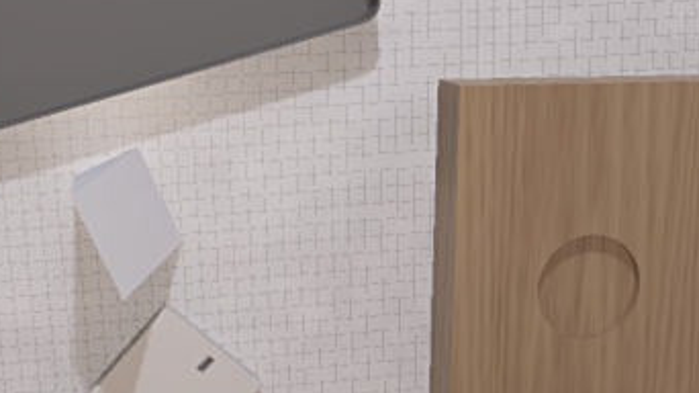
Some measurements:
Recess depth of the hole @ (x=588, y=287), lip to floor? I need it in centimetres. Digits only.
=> 0.6
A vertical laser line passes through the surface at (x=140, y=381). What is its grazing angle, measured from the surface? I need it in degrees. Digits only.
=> 90
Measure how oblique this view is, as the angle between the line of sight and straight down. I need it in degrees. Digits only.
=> 16
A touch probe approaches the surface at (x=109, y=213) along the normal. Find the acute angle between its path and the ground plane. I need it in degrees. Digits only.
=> 32
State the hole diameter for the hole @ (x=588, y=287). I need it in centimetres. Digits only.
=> 5.4
